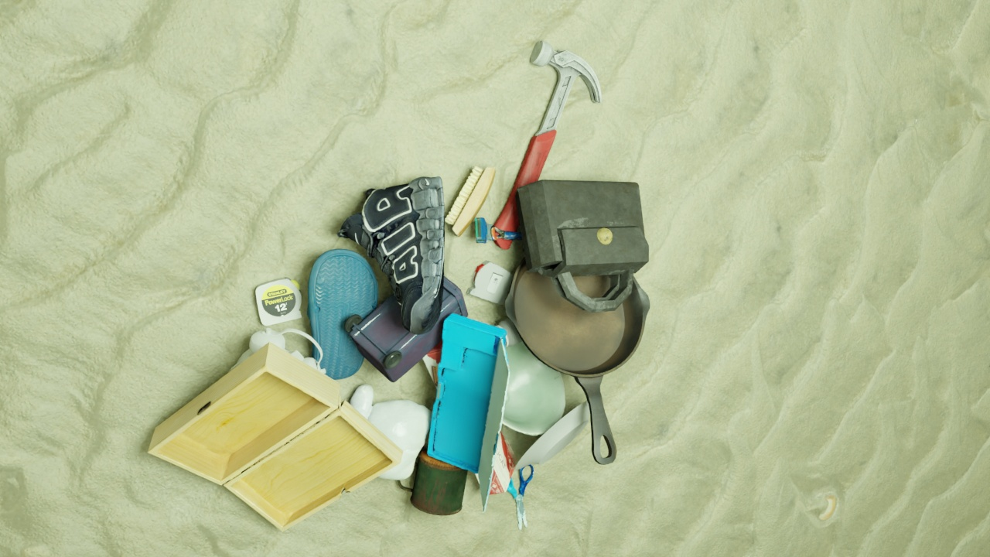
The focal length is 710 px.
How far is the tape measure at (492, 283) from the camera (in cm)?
112.9
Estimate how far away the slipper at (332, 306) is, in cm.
104.9
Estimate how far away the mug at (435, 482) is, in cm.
113.8
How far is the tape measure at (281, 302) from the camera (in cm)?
103.7
